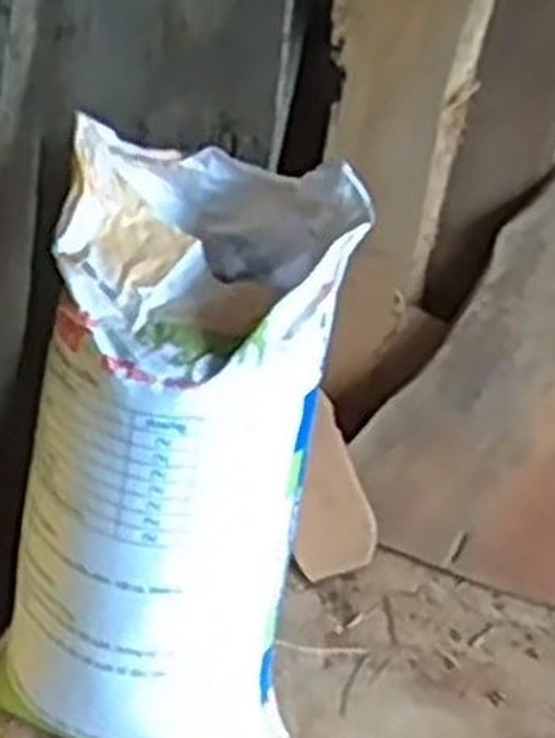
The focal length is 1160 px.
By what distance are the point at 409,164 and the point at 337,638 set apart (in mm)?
712

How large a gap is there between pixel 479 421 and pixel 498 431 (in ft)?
0.10

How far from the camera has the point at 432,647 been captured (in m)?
1.74

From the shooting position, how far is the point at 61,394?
1.34 metres

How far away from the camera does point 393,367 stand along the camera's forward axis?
1853 mm

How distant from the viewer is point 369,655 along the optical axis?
1.72m

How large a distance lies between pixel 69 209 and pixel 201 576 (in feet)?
1.50

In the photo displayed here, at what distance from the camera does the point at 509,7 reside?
163.4 centimetres

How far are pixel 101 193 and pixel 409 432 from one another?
670mm

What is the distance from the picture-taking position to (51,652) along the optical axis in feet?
4.62

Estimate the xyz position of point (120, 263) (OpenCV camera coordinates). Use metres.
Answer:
(-0.188, -0.126, 1.365)

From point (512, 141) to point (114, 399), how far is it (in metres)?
0.77

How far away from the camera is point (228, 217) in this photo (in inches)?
59.25

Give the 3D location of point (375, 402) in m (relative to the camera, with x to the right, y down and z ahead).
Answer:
(0.153, 0.053, 1.865)

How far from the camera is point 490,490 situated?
1816mm

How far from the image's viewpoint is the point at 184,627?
1344mm

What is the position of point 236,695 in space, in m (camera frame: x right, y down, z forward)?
(-0.053, 0.407, 1.450)

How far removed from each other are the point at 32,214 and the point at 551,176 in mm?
766
